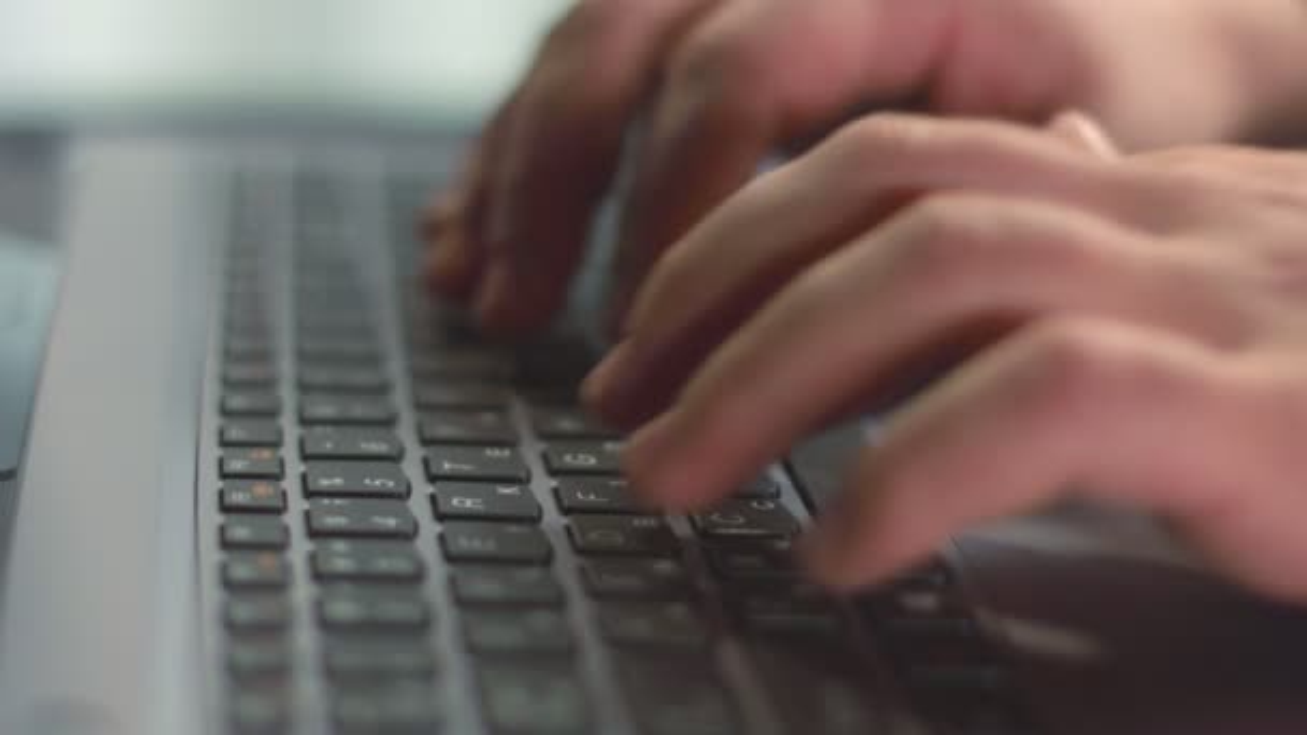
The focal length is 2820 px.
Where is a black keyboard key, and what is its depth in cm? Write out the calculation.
Pixel: (506, 587)
Endpoints: (450, 585), (562, 589)
Size in pixels = √((562 − 450)² + (589 − 585)²) = 112 px
True size ≈ 1.4 cm
Distance from the camera = focal length × true size ÷ size in pixels = 2820 × 1.4 ÷ 112 = 35.2 cm
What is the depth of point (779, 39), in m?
0.448
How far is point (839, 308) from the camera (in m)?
0.343
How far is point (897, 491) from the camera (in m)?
0.322
